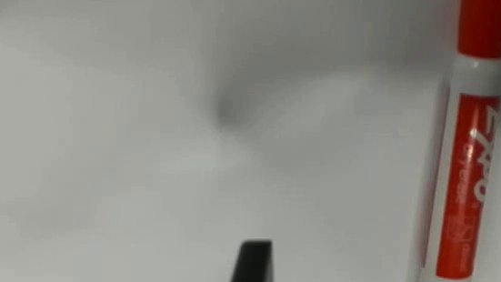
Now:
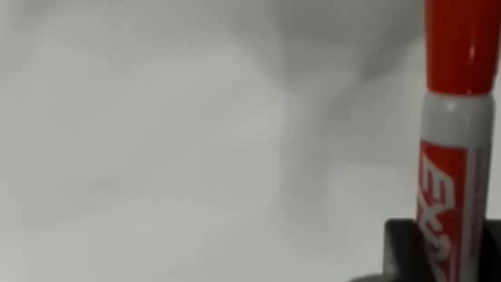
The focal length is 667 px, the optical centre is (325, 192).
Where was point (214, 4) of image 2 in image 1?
[55, 27]
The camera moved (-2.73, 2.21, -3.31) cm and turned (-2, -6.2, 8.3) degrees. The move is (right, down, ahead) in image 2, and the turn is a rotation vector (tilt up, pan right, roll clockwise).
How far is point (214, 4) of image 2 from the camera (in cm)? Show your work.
Same point in image 1: (55, 27)
Lens distortion: small
With the camera's turn undone = (55, 27) rotated by (2, 6.2, -8.3) degrees = (112, 44)
Shift in x = 112 − 214 = -102 px
Pixels from centre = 112 − 325 = -213 px
Depth = (focal length × move right − pixels from centre × move ahead) ÷ shift = (667 × (-2.73) − (-213) × (-3.31)) ÷ (-102) = (-1820.91 − 705.03) ÷ (-102) = -2525.94 ÷ (-102) = 24.8 cm
